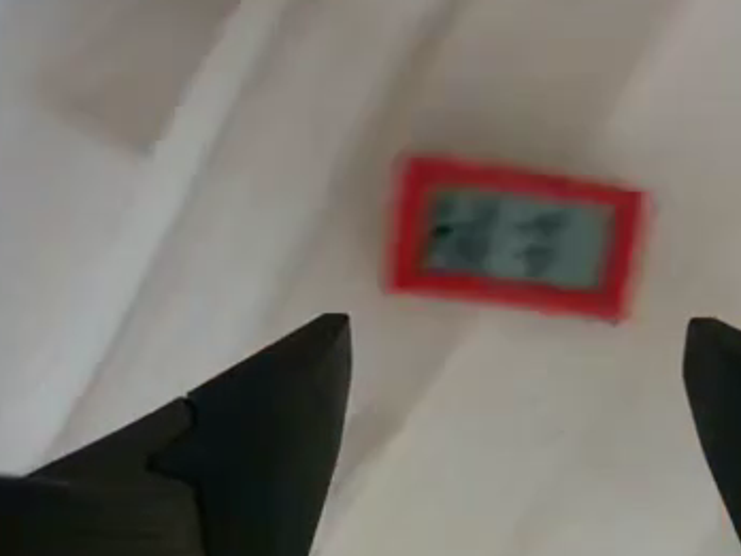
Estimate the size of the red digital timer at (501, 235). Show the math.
True span ≈ 6.0 cm
Edge pixels: (395, 221), (633, 253)
Span in pixels = √((633 − 395)² + (253 − 221)²) = 240 px
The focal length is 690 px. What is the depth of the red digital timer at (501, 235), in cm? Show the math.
Distance from the camera = focal length × true span ÷ span in pixels = 690 × 6.0 ÷ 240 = 17.2 cm
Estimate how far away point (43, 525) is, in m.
0.040
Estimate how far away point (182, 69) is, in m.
0.172
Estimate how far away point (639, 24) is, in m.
0.176
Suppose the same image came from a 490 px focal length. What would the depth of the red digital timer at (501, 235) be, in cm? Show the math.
Distance from the camera = focal length × true span ÷ span in pixels = 490 × 6.0 ÷ 240 = 12.2 cm
